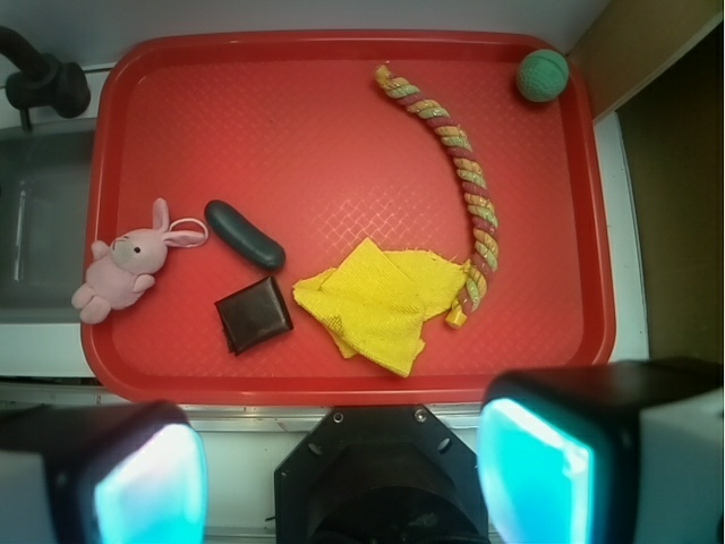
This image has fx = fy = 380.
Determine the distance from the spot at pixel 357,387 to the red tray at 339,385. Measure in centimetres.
~1.3cm
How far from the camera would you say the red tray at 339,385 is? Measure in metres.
~0.274m
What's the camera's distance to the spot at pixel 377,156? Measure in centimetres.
~29.9cm
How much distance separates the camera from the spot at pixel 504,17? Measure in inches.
~11.1in
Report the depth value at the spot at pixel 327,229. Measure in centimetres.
~29.3cm
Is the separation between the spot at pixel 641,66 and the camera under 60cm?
yes
